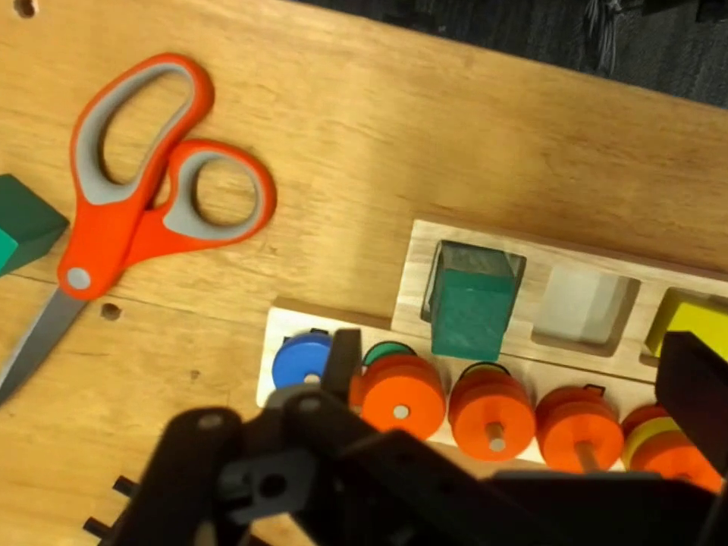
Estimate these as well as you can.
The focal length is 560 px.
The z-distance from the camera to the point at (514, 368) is 9.6 in.
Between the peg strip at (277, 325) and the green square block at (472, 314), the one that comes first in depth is the green square block.
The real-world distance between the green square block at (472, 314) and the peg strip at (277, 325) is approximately 3.6 in.
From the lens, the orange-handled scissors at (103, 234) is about 9.7 in away.
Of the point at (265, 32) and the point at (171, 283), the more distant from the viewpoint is the point at (171, 283).
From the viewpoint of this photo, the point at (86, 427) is 11.5 in away.
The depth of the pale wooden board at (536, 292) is 9.1 in.
